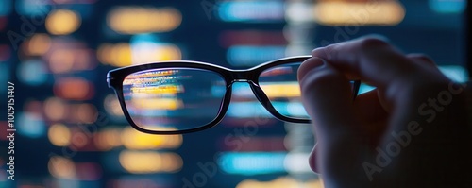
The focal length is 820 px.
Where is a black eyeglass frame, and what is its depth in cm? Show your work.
Location: (224, 73)
Opposite edges: (109, 86), (360, 84)
Size in pixels = √((360 − 109)² + (86 − 84)²) = 251 px
True size ≈ 13.7 cm
Depth = focal length × true size ÷ size in pixels = 820 × 13.7 ÷ 251 = 44.8 cm
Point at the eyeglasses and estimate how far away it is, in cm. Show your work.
Location: (203, 94)
Opposite edges: (118, 97), (358, 86)
Size in pixels = √((358 − 118)² + (97 − 86)²) = 240 px
True size ≈ 13.4 cm
Depth = focal length × true size ÷ size in pixels = 820 × 13.4 ÷ 240 = 45.8 cm
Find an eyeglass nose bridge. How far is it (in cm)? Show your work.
Location: (243, 76)
Opposite edges: (231, 76), (256, 76)
Size in pixels = 256 − 231 = 25 px
True size ≈ 1.3 cm
Depth = focal length × true size ÷ size in pixels = 820 × 1.3 ÷ 25 = 42.6 cm
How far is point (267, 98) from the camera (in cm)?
45.1
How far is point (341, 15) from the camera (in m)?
0.489
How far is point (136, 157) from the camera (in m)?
0.484
